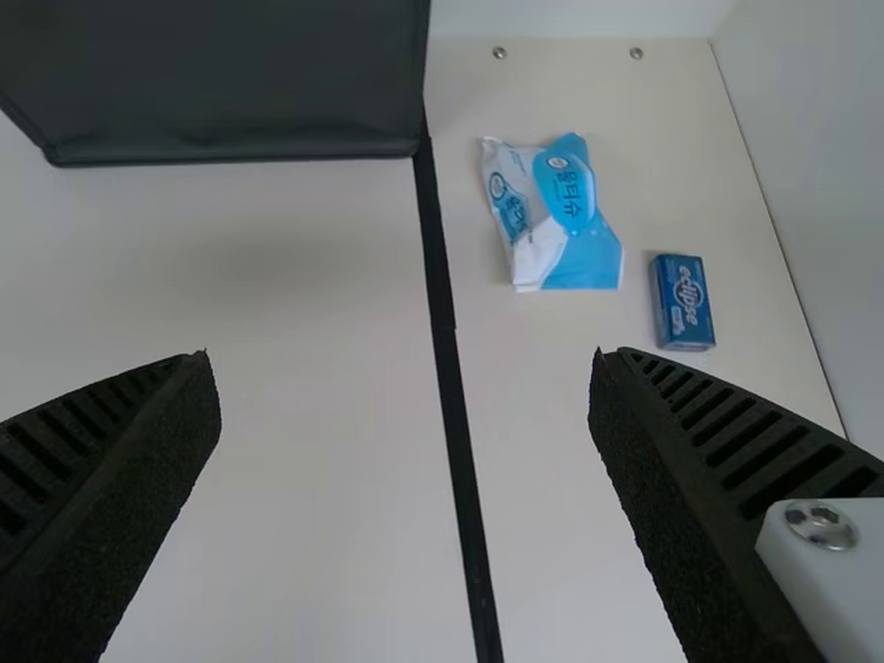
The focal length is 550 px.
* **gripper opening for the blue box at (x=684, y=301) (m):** 0.042
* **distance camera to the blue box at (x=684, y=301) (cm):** 43.0
